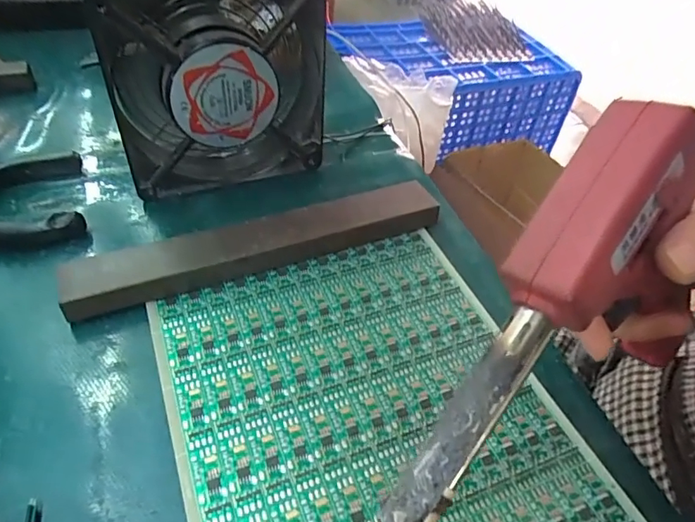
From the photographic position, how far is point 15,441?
0.208 meters

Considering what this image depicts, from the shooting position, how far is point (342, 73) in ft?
1.417

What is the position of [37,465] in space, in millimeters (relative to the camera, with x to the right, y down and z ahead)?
(-124, 82, 202)

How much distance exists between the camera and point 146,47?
0.827ft

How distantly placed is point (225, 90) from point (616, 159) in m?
0.204

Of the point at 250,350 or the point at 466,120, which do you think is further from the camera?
the point at 466,120

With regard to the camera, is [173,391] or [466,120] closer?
[173,391]

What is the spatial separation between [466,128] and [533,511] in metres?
1.079

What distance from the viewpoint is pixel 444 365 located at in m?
0.247

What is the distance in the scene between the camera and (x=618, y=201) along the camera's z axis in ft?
0.514

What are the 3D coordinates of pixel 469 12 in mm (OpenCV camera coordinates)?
(332, -676, 1374)

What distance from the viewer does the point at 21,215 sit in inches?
11.62

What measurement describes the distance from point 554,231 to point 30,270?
0.257 m

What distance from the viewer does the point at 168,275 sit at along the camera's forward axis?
254 millimetres

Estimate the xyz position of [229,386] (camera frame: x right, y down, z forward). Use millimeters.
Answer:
(-54, 57, 231)

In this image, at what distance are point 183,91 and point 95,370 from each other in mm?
149

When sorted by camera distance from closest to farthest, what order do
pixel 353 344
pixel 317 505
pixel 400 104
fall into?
pixel 317 505, pixel 353 344, pixel 400 104

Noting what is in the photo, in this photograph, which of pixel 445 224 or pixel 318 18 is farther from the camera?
pixel 445 224

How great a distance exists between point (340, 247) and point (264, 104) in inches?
3.74

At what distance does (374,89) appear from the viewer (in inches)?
27.66

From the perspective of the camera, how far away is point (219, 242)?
0.883ft

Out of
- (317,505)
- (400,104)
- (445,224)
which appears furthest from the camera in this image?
(400,104)

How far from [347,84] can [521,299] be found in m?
0.307
